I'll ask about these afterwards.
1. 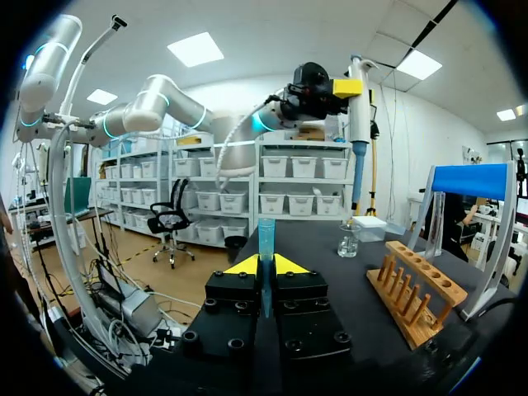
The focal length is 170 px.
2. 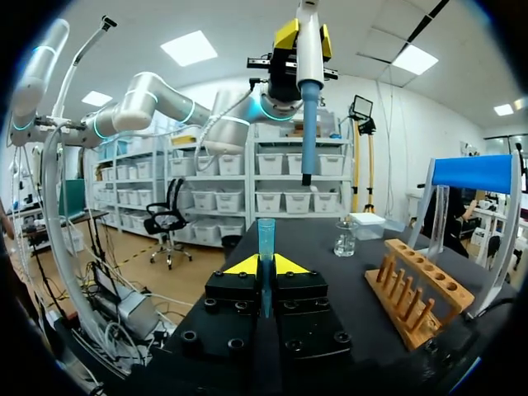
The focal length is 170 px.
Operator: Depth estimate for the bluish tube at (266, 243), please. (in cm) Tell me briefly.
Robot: Around 11.2 cm.
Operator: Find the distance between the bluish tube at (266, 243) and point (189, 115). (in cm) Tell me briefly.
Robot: Somewhere around 61.3 cm.
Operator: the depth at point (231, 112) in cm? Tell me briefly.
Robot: That's 35.3 cm.
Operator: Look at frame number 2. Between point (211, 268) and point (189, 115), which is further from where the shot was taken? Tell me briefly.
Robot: Point (211, 268) lies farther out.
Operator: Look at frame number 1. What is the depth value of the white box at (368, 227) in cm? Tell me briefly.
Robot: Around 51.8 cm.
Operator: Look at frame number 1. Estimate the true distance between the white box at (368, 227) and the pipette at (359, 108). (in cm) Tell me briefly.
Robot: About 46.7 cm apart.
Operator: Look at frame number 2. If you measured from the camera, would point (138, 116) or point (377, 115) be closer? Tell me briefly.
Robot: Should be point (138, 116).
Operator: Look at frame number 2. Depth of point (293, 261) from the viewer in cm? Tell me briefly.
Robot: Roughly 41.5 cm from the viewpoint.
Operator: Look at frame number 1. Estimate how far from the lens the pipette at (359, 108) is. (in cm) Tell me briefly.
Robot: Around 18.1 cm.
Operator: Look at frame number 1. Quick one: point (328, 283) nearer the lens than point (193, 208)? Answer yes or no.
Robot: Yes.
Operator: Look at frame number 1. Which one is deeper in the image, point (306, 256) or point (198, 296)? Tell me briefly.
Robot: It's point (198, 296).
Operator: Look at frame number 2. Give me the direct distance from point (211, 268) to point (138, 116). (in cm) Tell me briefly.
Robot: Looks like 167.3 cm.
